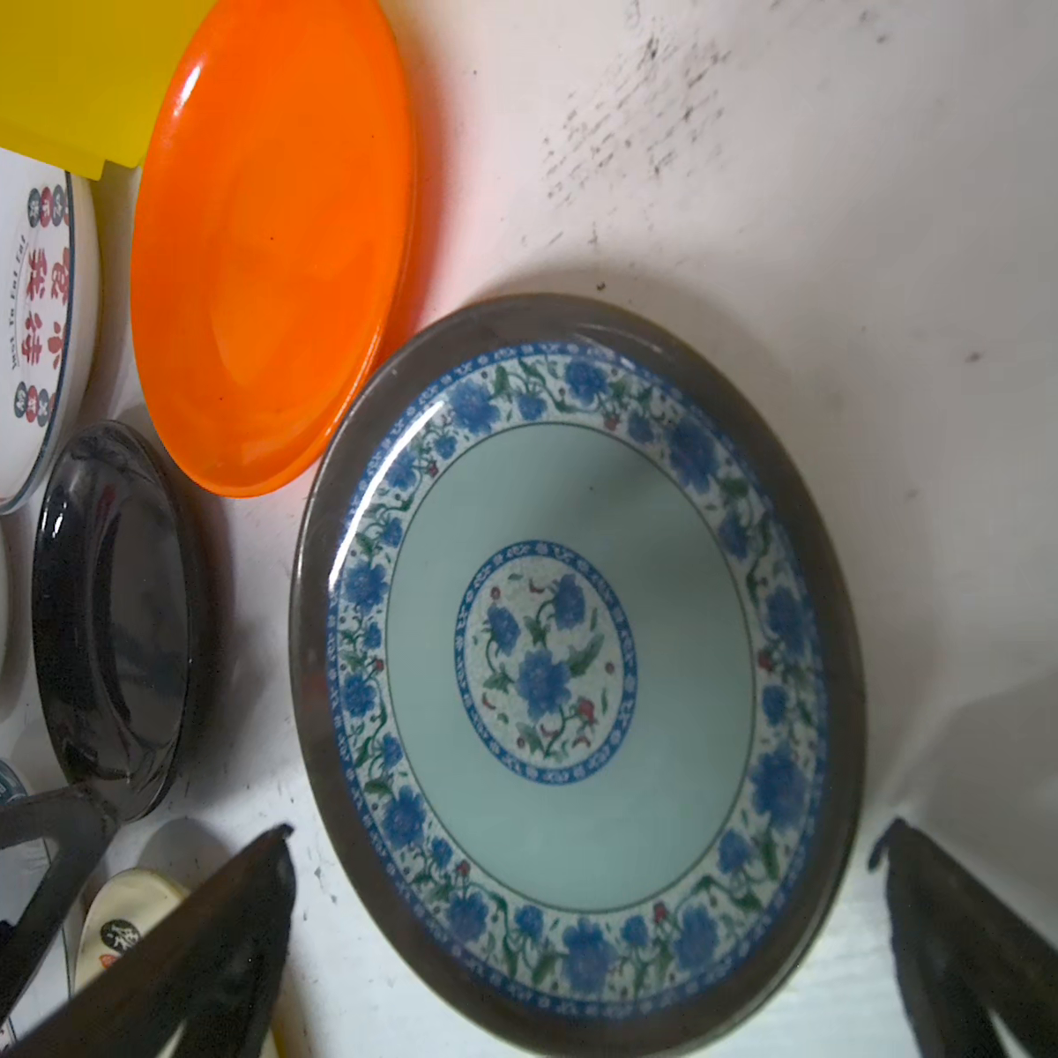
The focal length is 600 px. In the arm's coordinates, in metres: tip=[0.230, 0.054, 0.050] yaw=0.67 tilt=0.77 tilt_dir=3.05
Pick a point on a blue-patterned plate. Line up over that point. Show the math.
Blue-patterned plate: pixel (579, 692)
Where the gripper would land: (683, 783)
Gap right in the picture ≈ -0.026 m
Gap up in the picture ≈ 0.014 m
Picture right, in the arm's axes = (cos(yaw), sin(yaw)) = (cos(0.67), sin(0.67)) = (0.784, 0.621)
Picture up, in the arm's axes = (-sin(yaw), cos(yaw)) = (-0.621, 0.784)
Move = gap right · picture right + gap up · picture up = -0.026 · (0.784, 0.621) + 0.014 · (-0.621, 0.784) = (-0.029, -0.005) m
Goal = tip + move = (0.230, 0.054) + (-0.029, -0.005) = (0.201, 0.049) m
Distance to move = √((-0.029)² + (-0.005)²) = 0.029 m
Lined up before moving (within 0.02 m)? 0.029 ≥ 0.02, so no
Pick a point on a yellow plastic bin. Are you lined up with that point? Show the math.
Yellow plastic bin: pixel (44, 78)
Where the gripper would land: (683, 783)
Gap right in the picture ≈ -0.226 m
Gap up in the picture ≈ 0.203 m
Picture right, in the arm's axes = (cos(yaw), sin(yaw)) = (cos(0.67), sin(0.67)) = (0.784, 0.621)
Picture up, in the arm's axes = (-sin(yaw), cos(yaw)) = (-0.621, 0.784)
Move = gap right · picture right + gap up · picture up = -0.226 · (0.784, 0.621) + 0.203 · (-0.621, 0.784) = (-0.303, 0.019) m
Goal = tip + move = (0.230, 0.054) + (-0.303, 0.019) = (-0.073, 0.073) m
Distance to move = √((-0.303)² + 0.019²) = 0.304 m
Lined up (within 0.02 m)? 0.304 ≥ 0.02, so no
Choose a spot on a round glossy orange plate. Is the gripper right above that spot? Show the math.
Round glossy orange plate: pixel (273, 204)
Where the gripper would land: (683, 783)
Gap right in the picture ≈ -0.146 m
Gap up in the picture ≈ 0.154 m
Picture right, in the arm's axes = (cos(yaw), sin(yaw)) = (cos(0.67), sin(0.67)) = (0.784, 0.621)
Picture up, in the arm's axes = (-sin(yaw), cos(yaw)) = (-0.621, 0.784)
Move = gap right · picture right + gap up · picture up = -0.146 · (0.784, 0.621) + 0.154 · (-0.621, 0.784) = (-0.210, 0.030) m
Goal = tip + move = (0.230, 0.054) + (-0.210, 0.030) = (0.020, 0.084) m
Distance to move = √((-0.210)² + 0.030²) = 0.212 m
Lined up (within 0.02 m)? 0.212 ≥ 0.02, so no
